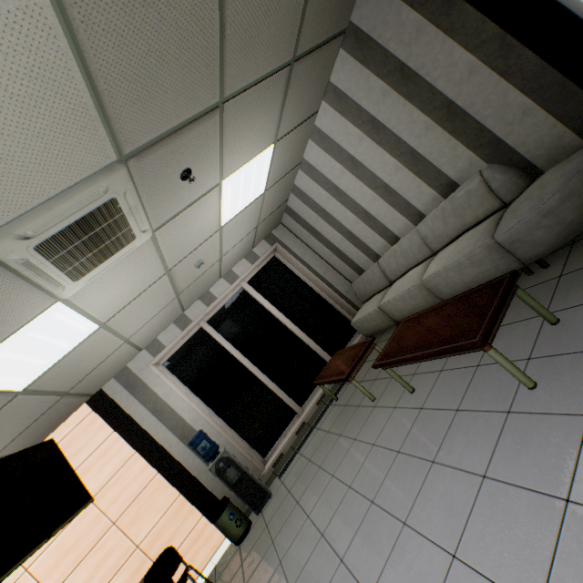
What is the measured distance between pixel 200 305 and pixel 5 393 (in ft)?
10.5

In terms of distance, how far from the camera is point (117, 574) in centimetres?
427

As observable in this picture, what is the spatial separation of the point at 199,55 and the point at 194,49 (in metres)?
0.06

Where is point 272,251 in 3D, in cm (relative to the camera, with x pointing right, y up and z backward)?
(-43, 92, -677)

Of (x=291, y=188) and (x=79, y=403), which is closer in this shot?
(x=79, y=403)

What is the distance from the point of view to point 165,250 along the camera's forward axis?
11.4 ft

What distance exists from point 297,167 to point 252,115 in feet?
7.33

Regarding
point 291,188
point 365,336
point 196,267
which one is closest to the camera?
point 196,267

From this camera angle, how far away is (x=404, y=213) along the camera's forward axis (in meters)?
4.54

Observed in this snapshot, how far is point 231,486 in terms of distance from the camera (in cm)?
455

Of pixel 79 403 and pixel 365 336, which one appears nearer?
pixel 79 403

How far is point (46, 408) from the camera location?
3861 millimetres

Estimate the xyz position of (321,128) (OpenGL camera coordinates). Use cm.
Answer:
(45, 247, -443)

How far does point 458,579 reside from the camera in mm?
1594

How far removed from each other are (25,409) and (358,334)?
5632 millimetres

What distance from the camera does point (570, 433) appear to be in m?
1.66

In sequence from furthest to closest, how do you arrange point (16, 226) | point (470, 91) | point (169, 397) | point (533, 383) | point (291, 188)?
point (291, 188)
point (169, 397)
point (470, 91)
point (533, 383)
point (16, 226)

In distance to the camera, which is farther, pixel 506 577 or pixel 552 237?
pixel 552 237

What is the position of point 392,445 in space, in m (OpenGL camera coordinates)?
(1.03, -1.57, -2.97)

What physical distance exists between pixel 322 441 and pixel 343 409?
593mm

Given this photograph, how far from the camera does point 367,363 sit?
17.8ft

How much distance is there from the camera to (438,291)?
159 inches

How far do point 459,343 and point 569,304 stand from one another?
102cm
